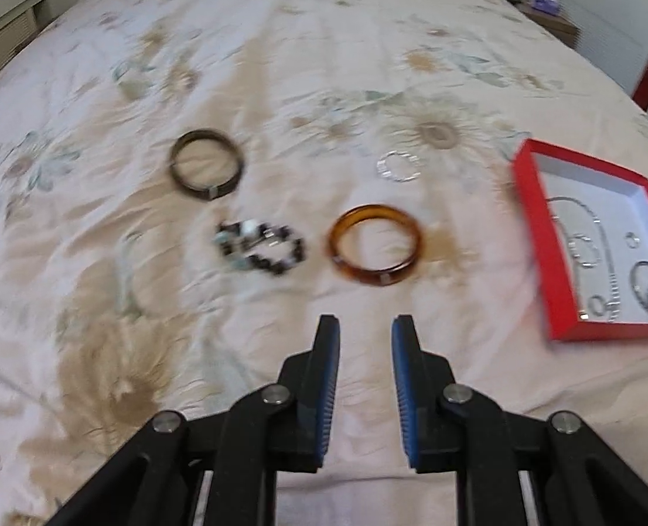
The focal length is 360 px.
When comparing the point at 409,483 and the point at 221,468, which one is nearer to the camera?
the point at 221,468

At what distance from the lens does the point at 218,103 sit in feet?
1.19

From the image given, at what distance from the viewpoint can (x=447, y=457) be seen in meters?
0.07

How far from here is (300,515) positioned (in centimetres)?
17.8

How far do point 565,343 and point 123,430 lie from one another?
337mm

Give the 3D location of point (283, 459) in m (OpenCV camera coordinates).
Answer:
(-0.010, 0.042, 0.069)

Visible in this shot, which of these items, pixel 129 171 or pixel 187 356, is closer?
pixel 187 356

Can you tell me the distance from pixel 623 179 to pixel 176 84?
0.60m

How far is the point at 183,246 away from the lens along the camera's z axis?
28.5 centimetres

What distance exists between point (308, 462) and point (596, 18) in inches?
79.77

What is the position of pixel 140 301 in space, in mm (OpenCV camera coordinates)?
(-140, 32, 250)

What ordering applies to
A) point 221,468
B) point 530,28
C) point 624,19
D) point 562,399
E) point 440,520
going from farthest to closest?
1. point 624,19
2. point 530,28
3. point 562,399
4. point 440,520
5. point 221,468

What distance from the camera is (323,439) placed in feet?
0.24

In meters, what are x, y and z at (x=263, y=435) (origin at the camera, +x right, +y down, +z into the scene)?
(-0.013, 0.035, 0.068)

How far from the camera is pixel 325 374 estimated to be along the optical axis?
91 millimetres

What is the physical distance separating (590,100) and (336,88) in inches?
17.92

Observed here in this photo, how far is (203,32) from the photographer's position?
1.790 feet

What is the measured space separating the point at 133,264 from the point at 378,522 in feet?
0.82

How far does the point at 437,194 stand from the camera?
0.32 metres

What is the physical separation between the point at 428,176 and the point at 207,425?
310mm

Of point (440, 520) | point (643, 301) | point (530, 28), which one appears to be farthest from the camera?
point (530, 28)

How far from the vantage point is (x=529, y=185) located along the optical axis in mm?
291
